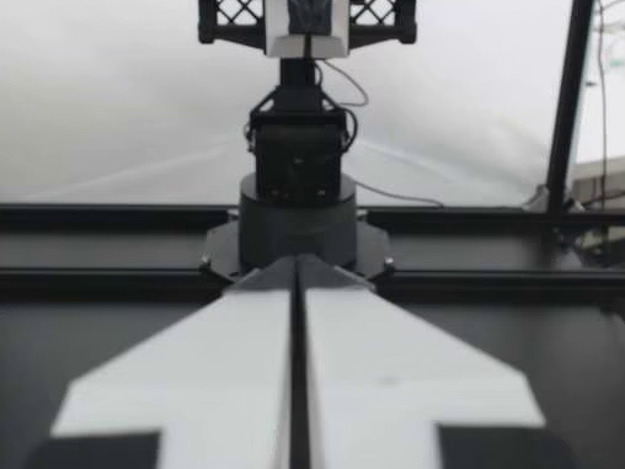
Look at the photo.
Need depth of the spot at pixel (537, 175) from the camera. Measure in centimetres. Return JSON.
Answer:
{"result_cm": 98.9}
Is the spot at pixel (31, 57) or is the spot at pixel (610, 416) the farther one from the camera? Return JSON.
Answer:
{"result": "spot at pixel (31, 57)"}
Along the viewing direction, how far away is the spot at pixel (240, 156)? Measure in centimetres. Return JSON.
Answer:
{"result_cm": 97.6}
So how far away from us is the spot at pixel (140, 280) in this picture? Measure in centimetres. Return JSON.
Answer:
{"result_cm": 79.8}
